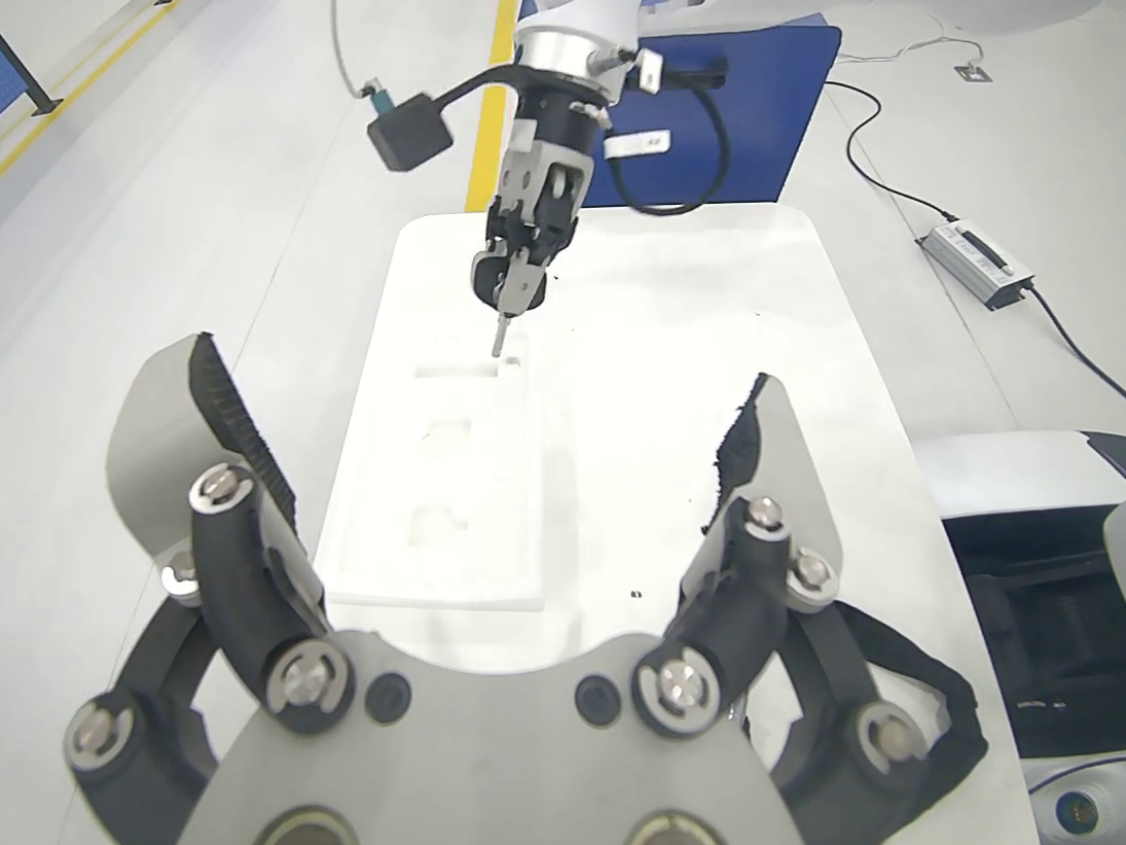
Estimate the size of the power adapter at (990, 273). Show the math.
Real size: about 27.9 cm
Edges: (939, 227), (1019, 299)
Size in pixels = sqrt((1019 - 939)^2 + (299 - 227)^2) = 108 px
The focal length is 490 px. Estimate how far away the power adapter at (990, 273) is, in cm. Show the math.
Depth = focal length * real size / size in pixels = 490 * 27.9 / 108 = 126.6 cm
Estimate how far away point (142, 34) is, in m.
3.023
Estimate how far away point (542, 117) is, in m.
0.307
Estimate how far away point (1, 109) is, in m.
2.320
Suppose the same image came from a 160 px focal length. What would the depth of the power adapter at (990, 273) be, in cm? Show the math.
Depth = focal length * real size / size in pixels = 160 * 27.9 / 108 = 41.3 cm
